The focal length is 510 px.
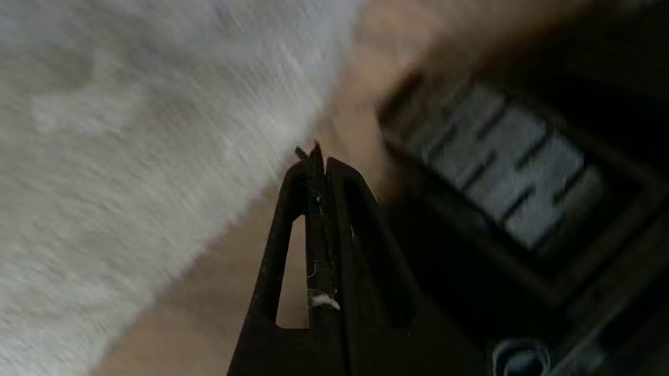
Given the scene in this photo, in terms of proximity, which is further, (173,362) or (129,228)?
(173,362)

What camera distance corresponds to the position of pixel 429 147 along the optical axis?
28.8cm

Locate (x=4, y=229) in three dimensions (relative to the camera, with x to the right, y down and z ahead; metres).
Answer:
(-0.141, 0.018, 0.201)

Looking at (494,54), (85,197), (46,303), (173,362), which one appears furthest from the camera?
(494,54)

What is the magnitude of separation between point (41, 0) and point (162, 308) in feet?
0.67

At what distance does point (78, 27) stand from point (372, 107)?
0.666ft

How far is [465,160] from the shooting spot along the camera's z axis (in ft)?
0.90

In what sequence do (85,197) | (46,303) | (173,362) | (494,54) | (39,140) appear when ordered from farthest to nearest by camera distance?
(494,54)
(173,362)
(46,303)
(85,197)
(39,140)

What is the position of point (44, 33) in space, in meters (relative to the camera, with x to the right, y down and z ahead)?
(-0.101, -0.054, 0.167)

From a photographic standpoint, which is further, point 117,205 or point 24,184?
point 117,205

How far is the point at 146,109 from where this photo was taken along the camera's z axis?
215 mm

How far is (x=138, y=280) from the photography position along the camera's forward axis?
272mm

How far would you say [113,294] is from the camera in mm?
266

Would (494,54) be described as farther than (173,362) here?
Yes

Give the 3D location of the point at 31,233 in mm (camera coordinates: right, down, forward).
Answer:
(-135, 20, 210)

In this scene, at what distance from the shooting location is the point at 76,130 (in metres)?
0.20

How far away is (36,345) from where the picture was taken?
0.25 metres

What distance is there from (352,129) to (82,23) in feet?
0.63

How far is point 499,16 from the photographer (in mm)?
370

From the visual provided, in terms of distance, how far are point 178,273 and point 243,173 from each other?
0.07 meters

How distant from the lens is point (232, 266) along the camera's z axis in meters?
0.33

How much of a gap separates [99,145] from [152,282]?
0.10m
